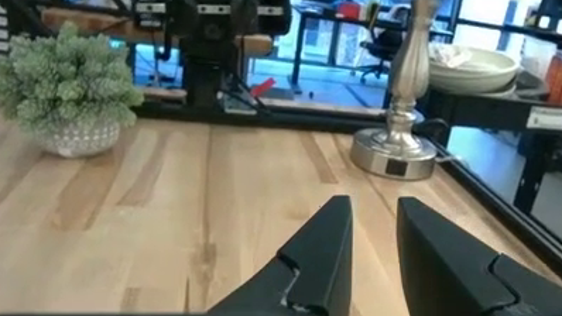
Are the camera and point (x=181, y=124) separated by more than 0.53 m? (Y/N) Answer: Y.
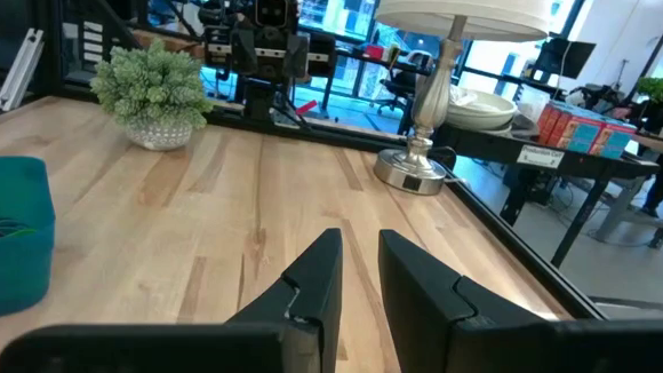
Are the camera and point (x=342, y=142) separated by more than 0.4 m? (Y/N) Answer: Y.
